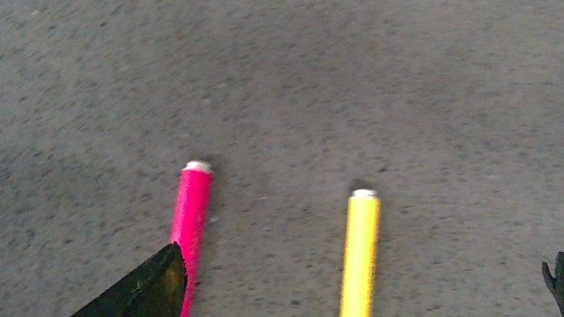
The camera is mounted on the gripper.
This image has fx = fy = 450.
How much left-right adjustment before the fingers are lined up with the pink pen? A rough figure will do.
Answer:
Left 3 inches
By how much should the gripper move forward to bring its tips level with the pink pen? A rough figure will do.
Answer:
Around 5 inches
